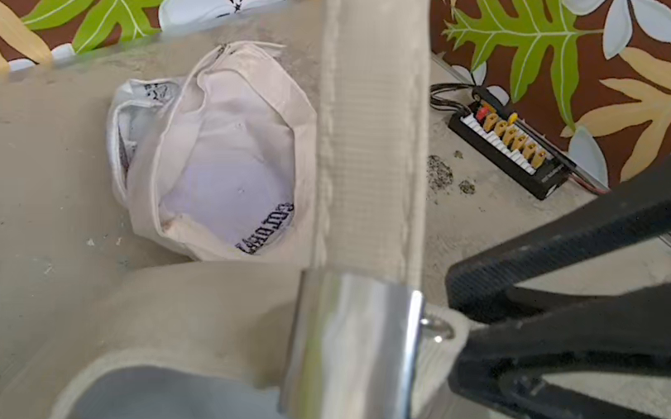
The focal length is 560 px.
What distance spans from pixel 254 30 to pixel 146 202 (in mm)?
389

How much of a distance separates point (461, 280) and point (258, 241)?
36.2cm

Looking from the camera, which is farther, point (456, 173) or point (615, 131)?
point (615, 131)

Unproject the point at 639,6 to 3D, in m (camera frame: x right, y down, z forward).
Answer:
(0.335, -0.211, 0.579)

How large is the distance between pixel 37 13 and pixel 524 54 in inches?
23.25

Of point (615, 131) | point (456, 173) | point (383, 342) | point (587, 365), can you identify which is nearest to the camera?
point (383, 342)

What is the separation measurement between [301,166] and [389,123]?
430 millimetres

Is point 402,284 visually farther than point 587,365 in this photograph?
No

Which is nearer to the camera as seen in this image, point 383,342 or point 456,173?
point 383,342

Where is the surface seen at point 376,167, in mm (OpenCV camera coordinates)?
(6, -6, 79)

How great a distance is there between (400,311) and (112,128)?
448 millimetres

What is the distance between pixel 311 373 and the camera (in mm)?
78

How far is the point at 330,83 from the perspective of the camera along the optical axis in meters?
0.080

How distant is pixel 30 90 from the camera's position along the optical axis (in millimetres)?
595

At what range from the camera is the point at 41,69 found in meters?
0.644

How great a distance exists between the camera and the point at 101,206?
0.513m

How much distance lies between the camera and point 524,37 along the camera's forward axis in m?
0.711

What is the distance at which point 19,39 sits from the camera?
622 mm

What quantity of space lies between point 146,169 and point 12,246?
0.471 feet

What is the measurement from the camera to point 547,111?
732 mm

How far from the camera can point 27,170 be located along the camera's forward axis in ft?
1.727

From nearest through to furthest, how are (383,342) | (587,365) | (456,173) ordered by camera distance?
(383,342), (587,365), (456,173)

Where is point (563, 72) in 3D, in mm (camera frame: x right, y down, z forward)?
(293, -167, 688)
